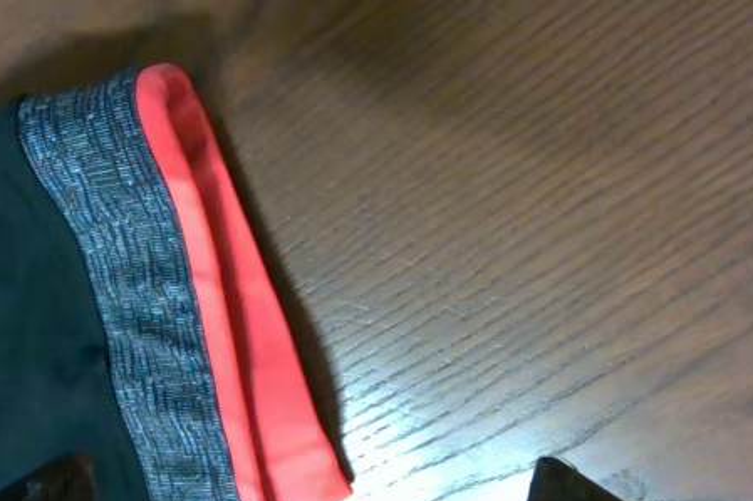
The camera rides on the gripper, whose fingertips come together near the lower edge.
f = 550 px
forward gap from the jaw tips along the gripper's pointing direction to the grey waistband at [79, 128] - 3 in
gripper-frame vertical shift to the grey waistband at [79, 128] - Up by 2 in
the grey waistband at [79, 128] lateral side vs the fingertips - Left
